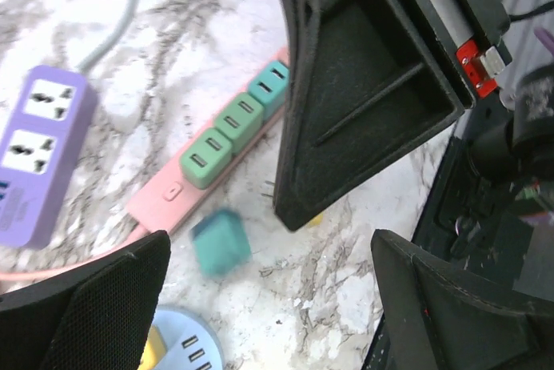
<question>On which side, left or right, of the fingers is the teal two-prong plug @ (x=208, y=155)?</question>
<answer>Left</answer>
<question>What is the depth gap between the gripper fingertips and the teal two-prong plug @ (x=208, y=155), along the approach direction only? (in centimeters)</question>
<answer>11.6 cm</answer>
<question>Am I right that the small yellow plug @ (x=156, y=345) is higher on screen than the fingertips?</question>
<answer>No</answer>
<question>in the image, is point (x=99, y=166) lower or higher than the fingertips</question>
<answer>Higher</answer>
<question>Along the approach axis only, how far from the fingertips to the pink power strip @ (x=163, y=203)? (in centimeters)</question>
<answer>10.6 cm</answer>
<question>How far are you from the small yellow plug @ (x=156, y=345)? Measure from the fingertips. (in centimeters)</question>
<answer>15.9 cm</answer>
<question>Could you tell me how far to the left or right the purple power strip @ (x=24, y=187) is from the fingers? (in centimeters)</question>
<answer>Left 20.8 cm</answer>
